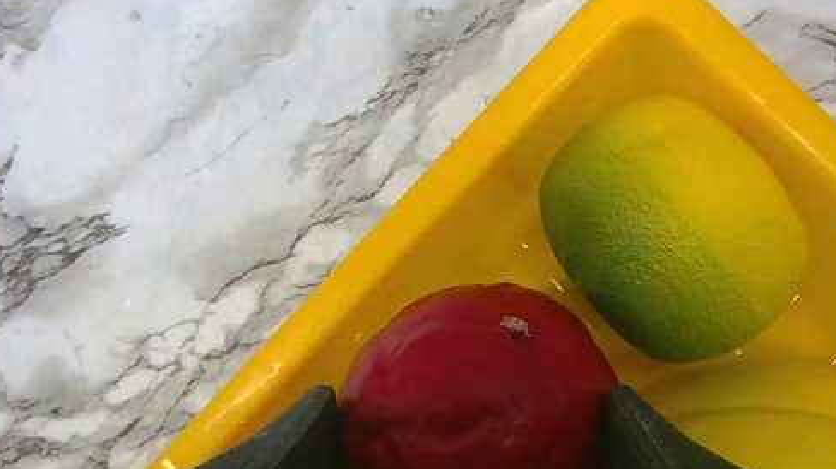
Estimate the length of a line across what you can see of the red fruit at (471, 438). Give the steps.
Real span ~ 5.1 cm
Endpoints: (343, 438), (598, 438)
Span in the image = 598 - 343 = 255 px
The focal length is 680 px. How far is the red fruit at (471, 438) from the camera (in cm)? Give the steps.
Depth = focal length * real span / span in the image = 680 * 5.1 / 255 = 13.6 cm
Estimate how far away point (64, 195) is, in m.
0.261
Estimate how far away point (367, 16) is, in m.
0.241
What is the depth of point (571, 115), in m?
0.180
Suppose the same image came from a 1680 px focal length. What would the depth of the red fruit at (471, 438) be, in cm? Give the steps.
Depth = focal length * real span / span in the image = 1680 * 5.1 / 255 = 33.6 cm
